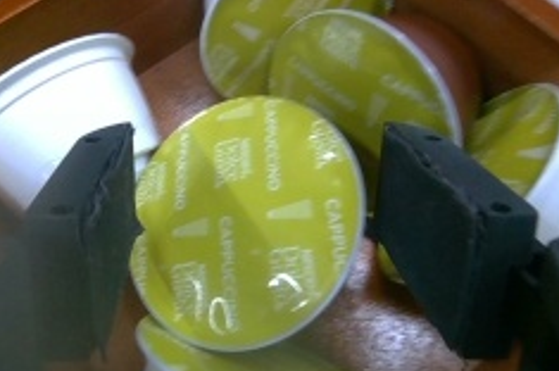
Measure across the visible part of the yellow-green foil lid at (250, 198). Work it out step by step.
Physical size ~ 5.3 cm
Edges: (239, 349), (258, 95)
Size in pixels = sqrt((258 - 239)**2 + (349 - 95)**2) = 255 px
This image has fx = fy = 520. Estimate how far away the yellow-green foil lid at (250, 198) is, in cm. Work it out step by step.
Distance = focal length * physical size / size in pixels = 520 * 5.3 / 255 = 10.8 cm
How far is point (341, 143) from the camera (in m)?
0.104
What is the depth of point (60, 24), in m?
0.129
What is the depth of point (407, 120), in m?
0.110
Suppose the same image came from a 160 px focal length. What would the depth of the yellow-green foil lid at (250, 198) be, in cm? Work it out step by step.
Distance = focal length * physical size / size in pixels = 160 * 5.3 / 255 = 3.3 cm
